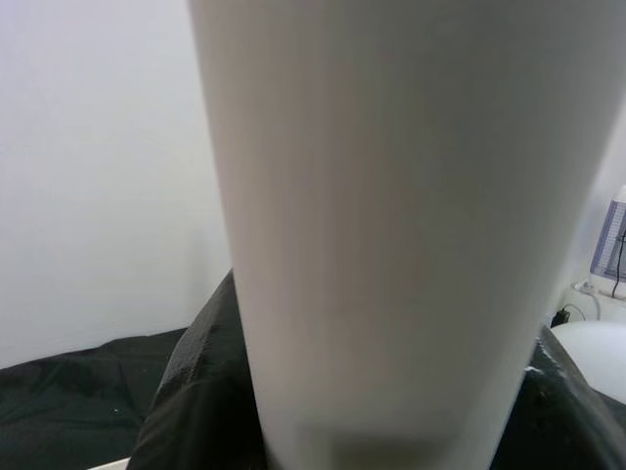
### How far does pixel (313, 238) lie from the point of view of this shot (millimetres)?
Around 52 millimeters

### Quick sanity check: pixel (584, 113) more than 97 millimeters out from the camera? Reply YES or NO.
NO

### I'd like the distance from the camera to pixel (328, 106). Measure in millimetres.
Around 45 millimeters

### Report the point-to-point distance between pixel (589, 132) and pixel (331, 187). Measure in millimetres.
Around 31 millimeters

### How far is pixel (489, 169) to pixel (313, 238) (millimetres)?
Around 23 millimeters

### In this picture, how far from the camera is pixel (331, 187) (millimetres)?
Around 49 millimeters

